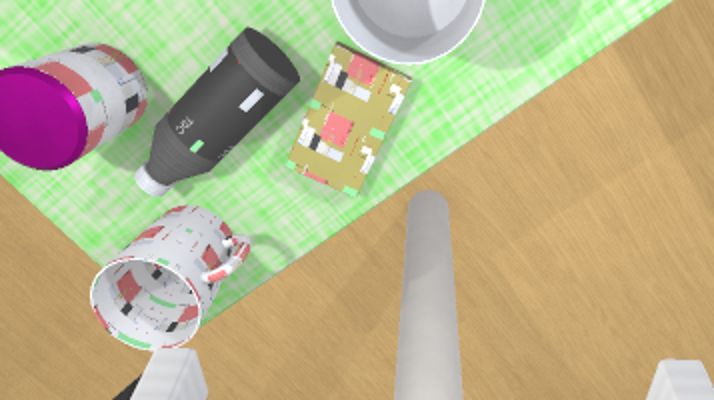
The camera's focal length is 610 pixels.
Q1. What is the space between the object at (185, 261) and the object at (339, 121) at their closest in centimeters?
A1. 7.1

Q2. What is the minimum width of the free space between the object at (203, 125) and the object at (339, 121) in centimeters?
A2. 1.5

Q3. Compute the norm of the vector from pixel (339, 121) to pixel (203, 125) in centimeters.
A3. 10.8

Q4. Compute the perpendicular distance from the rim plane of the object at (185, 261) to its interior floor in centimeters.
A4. 10.7

